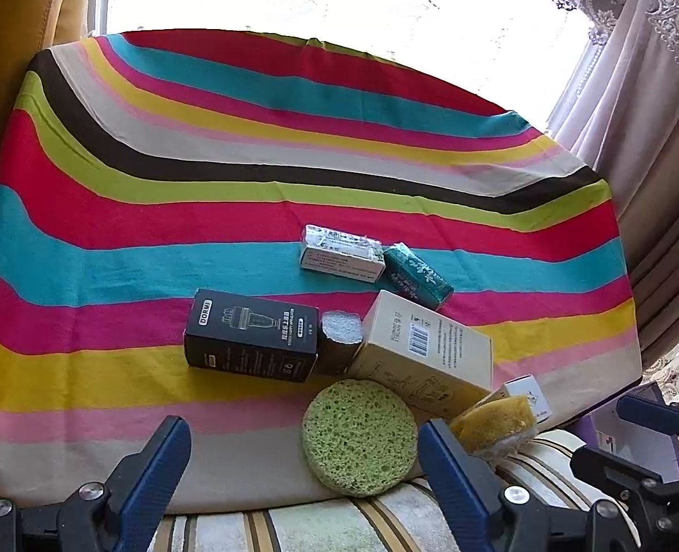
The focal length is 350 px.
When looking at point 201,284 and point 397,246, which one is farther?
point 397,246

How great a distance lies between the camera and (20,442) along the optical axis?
132 millimetres

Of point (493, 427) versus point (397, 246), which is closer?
point (493, 427)

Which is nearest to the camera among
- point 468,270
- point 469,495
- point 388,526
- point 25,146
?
point 469,495

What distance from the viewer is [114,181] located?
30.2 cm

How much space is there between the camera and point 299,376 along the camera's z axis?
0.224 m

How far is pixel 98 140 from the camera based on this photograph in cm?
29.3

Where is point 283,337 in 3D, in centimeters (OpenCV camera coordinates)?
(-3.4, 3.7, 20.8)

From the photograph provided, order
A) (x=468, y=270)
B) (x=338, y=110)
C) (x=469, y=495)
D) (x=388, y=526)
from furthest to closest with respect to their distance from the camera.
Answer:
(x=338, y=110)
(x=468, y=270)
(x=388, y=526)
(x=469, y=495)

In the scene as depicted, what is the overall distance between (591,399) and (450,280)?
0.229 meters

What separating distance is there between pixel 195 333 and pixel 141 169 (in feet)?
0.820

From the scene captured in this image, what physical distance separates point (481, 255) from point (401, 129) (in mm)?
325

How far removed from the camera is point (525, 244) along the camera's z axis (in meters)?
0.505

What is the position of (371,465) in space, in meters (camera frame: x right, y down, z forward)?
(0.022, 0.114, 0.191)

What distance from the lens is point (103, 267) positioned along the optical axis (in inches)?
9.64

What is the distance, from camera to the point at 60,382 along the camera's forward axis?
6.75 inches

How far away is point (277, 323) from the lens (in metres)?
0.214

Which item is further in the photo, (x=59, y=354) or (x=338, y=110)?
(x=338, y=110)

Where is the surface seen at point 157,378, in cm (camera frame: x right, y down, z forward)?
(-11.9, 6.5, 20.0)

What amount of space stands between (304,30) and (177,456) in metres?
0.656

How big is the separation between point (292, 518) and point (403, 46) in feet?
2.400

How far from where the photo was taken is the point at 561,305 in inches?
16.72

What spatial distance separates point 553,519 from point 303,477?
16.2 centimetres
